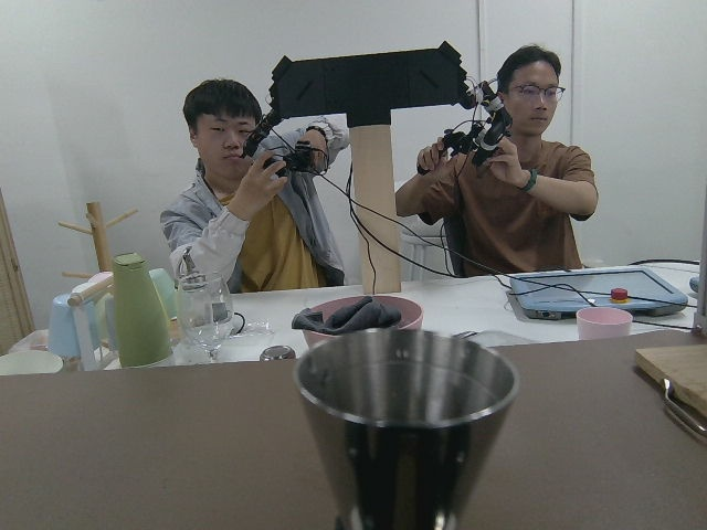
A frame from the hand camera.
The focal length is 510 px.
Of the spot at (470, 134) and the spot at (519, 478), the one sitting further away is the spot at (470, 134).
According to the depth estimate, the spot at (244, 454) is 0.45 m from the camera.
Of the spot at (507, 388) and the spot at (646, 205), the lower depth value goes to the spot at (507, 388).
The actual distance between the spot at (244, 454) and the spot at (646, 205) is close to 2.59 m.
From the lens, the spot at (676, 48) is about 2.33 m away.
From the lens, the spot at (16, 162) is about 2.46 m away.
